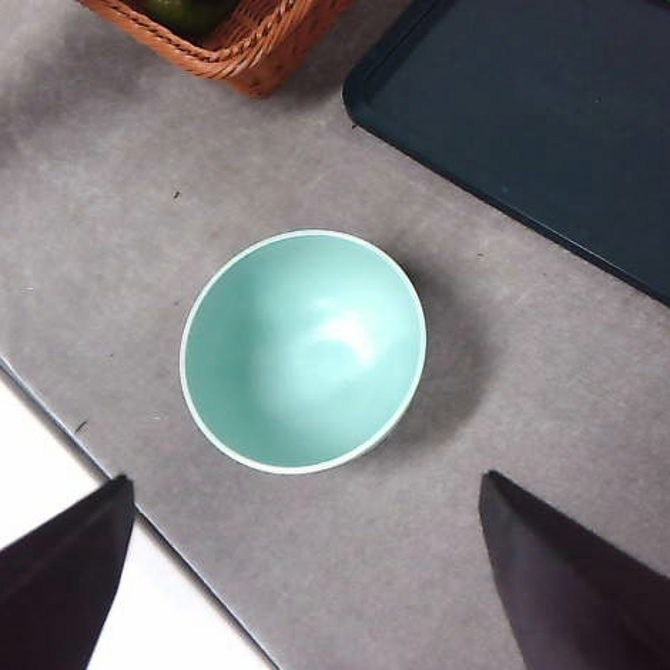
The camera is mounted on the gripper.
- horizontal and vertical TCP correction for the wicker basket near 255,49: Left: 2.8 centimetres / up: 9.3 centimetres
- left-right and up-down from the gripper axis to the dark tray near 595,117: Right: 15.9 centimetres / up: 5.8 centimetres
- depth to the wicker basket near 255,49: 35.9 centimetres
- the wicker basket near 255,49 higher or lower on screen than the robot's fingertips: Higher
